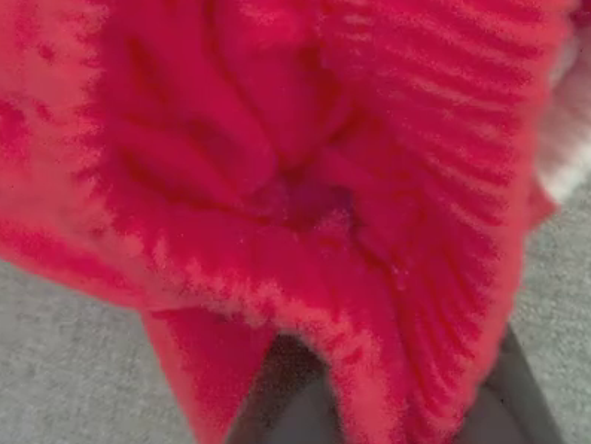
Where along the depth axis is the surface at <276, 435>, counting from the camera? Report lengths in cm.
7.1 cm
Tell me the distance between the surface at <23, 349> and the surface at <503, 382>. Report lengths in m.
0.105 m
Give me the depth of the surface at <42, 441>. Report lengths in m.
0.148 m
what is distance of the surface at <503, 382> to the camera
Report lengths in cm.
7.6 cm
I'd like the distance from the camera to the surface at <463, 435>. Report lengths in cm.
7.3 cm
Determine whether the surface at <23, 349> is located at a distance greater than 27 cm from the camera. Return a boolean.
False
